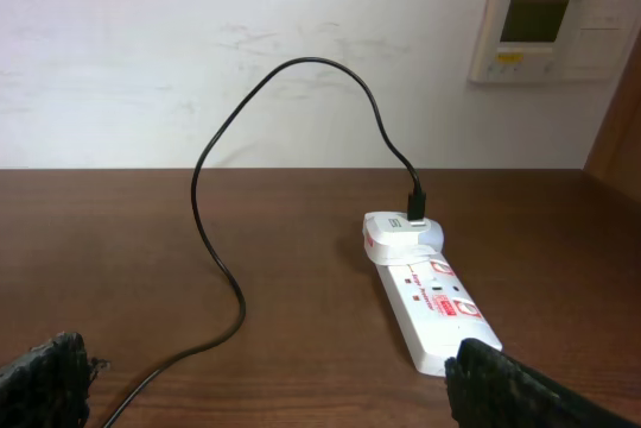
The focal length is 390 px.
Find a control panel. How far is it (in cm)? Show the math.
Position in the image: (539, 35)
Edges: (478, 41), (627, 41)
Span in pixels = 627 − 478 = 149 px
Physical span ≈ 21.5 cm
Depth = focal length × physical span / span in pixels = 390 × 21.5 / 149 = 56.3 cm
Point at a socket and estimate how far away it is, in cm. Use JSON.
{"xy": [426, 296], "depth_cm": 31.9}
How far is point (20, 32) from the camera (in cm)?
50.9
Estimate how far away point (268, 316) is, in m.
0.336
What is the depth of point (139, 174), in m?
0.593
